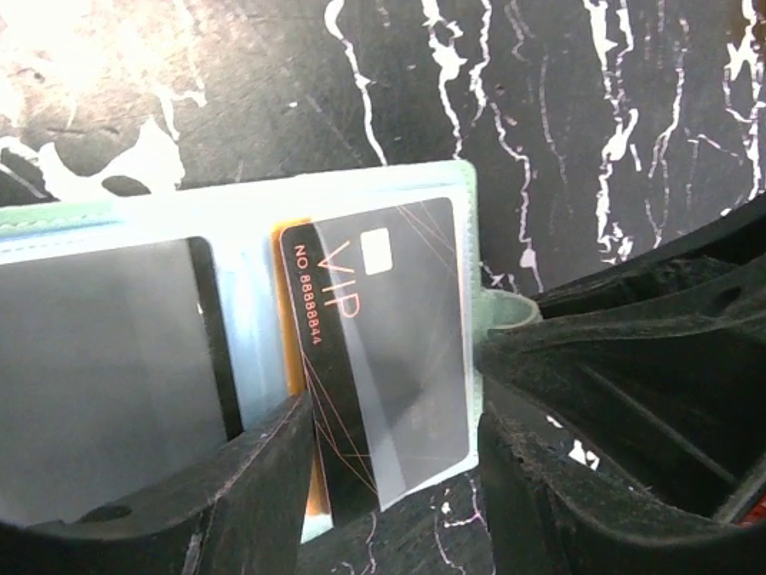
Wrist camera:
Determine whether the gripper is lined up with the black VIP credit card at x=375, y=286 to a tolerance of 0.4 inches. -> No
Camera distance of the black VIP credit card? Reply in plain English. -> The depth is 5.9 inches.
